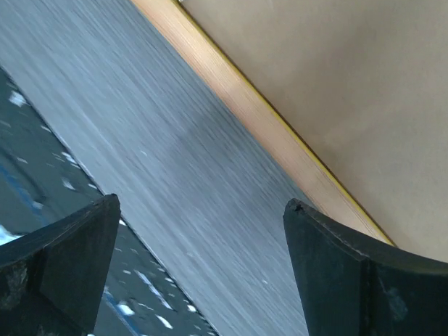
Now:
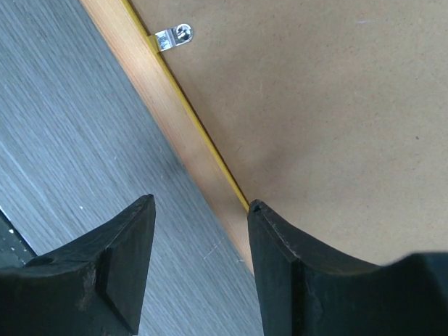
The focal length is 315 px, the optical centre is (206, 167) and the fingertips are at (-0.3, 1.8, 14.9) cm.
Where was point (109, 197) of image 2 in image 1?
[165, 137]
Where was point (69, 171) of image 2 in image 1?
[131, 121]
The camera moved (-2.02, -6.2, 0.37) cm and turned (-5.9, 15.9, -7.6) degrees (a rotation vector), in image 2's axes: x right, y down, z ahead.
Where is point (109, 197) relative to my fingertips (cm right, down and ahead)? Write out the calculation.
Same point in image 1: (165, 137)
Lens distortion: small
With the camera's turn undone = (165, 137) rotated by (5.9, -15.9, 7.6) degrees = (76, 88)
Parallax in y = 88 - 197 = -109 px
Pixels from centre = 88 - 167 = -79 px
Depth = (focal length * move down - pixels from centre * move ahead) / parallax = (315 * (-6.2) - (-79) * 0.37) / (-109) = (-1953 - (-29.23)) / (-109) = -1923.77 / (-109) = 17.6 cm
Right of the camera = (x - centre x) * depth / focal length = (109 - 206) * 17.6 / 315 = -5.4 cm
Down from the camera = (y - centre y) * depth / focal length = (197 - 167) * 17.6 / 315 = 1.7 cm
Offset = (right, down, depth) - fingertips = (-5.4, 1.7, 17.6) - (-0.3, 1.8, 14.9) = (-5.1, -0.1, 2.7) cm
Between the fingers? no
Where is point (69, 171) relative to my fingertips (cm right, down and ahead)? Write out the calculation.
Same point in image 1: (131, 121)
Lens distortion: small
With the camera's turn undone = (131, 121) rotated by (5.9, -15.9, 7.6) degrees = (37, 63)
Parallax in y = 63 - 171 = -108 px
Pixels from centre = 63 - 167 = -104 px
Depth = (focal length * move down - pixels from centre * move ahead) / parallax = (315 * (-6.2) - (-104) * 0.37) / (-108) = (-1953 - (-38.48)) / (-108) = -1914.52 / (-108) = 17.7 cm
Right of the camera = (x - centre x) * depth / focal length = (69 - 206) * 17.7 / 315 = -7.7 cm
Down from the camera = (y - centre y) * depth / focal length = (171 - 167) * 17.7 / 315 = 0.2 cm
Offset = (right, down, depth) - fingertips = (-7.7, 0.2, 17.7) - (-0.3, 1.8, 14.9) = (-7.4, -1.6, 2.8) cm
Between the fingers? no
